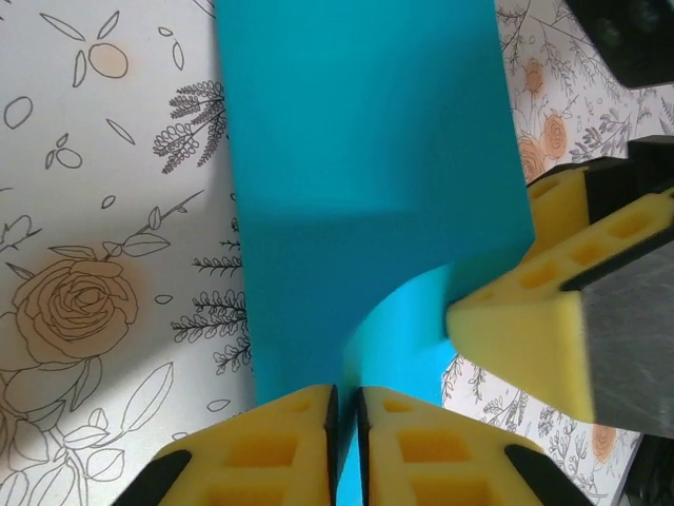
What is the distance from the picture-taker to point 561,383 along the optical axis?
98 millimetres

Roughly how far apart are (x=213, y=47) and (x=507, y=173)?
0.101m

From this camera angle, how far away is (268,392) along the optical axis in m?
0.125

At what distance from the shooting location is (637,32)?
0.367 feet

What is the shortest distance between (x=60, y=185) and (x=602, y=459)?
357 mm

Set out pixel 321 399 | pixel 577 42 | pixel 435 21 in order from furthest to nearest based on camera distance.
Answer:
pixel 577 42 → pixel 435 21 → pixel 321 399

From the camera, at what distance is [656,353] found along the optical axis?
0.300 ft

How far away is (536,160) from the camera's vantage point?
0.775ft

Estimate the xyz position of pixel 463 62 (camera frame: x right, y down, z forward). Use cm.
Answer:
(4.1, -6.4, 13.6)

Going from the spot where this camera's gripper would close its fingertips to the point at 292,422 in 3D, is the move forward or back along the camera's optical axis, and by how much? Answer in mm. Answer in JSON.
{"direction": "back", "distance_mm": 22}

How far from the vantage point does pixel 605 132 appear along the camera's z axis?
0.960 feet

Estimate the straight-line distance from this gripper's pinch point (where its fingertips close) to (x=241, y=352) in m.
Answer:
0.049

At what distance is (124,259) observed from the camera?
0.362 feet

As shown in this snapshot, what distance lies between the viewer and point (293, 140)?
127 mm

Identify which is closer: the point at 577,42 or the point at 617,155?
the point at 577,42

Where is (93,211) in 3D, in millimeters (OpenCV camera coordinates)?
(-64, -11, 106)

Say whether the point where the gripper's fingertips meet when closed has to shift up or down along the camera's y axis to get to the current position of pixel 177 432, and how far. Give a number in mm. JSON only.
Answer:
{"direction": "down", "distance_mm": 18}

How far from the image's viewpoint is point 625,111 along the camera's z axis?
315 millimetres

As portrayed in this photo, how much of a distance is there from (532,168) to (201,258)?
0.636 feet

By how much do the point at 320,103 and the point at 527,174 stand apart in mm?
151

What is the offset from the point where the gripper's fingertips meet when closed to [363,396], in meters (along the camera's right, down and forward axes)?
(0.003, -0.005, -0.010)

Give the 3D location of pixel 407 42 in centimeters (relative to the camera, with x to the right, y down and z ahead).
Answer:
(2.2, -6.9, 13.4)

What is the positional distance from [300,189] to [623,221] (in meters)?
0.087

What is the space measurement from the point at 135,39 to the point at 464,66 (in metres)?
0.101

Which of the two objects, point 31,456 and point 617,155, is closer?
point 31,456

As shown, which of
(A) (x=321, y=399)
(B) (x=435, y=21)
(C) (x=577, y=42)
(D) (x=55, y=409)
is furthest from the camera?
(C) (x=577, y=42)

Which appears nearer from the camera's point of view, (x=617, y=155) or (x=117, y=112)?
(x=117, y=112)
